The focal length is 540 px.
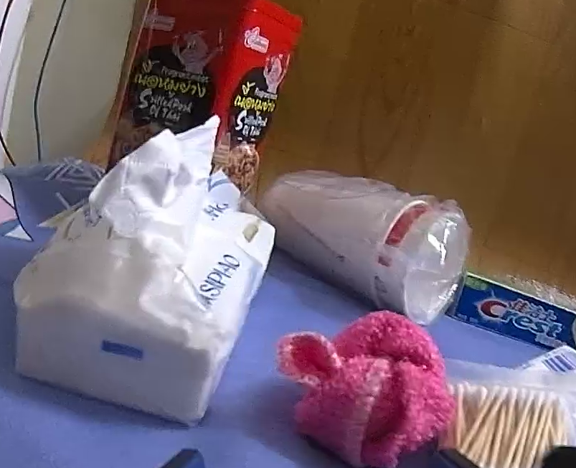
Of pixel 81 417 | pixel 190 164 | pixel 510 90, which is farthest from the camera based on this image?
pixel 510 90

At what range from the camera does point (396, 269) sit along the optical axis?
349 millimetres

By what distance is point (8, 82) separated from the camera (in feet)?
1.82

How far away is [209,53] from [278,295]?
6.53 inches

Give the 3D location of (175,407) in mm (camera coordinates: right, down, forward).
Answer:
(-45, 66, 198)

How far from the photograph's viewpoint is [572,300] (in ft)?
1.58

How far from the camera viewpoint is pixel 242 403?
225mm

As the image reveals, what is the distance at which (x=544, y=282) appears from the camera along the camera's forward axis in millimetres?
488

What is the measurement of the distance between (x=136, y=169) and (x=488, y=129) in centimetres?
37.7

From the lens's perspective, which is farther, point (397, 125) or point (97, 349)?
point (397, 125)

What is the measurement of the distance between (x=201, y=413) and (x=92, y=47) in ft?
1.57

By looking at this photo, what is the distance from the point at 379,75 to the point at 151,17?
0.746 feet

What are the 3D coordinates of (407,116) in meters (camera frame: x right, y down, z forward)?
(0.110, -0.113, 0.492)

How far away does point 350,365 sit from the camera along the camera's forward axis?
20.2 centimetres

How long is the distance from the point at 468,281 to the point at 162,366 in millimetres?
296

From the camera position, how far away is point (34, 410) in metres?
0.18

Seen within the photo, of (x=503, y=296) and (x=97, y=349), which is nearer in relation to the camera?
(x=97, y=349)

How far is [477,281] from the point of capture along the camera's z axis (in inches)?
16.38

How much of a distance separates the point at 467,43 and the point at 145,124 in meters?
0.30

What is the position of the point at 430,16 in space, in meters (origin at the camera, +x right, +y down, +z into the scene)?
(0.127, -0.208, 0.463)

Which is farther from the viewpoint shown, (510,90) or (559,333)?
(510,90)

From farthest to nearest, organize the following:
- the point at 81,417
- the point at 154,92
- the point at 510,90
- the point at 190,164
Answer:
the point at 510,90
the point at 154,92
the point at 190,164
the point at 81,417

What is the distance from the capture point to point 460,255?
0.39m
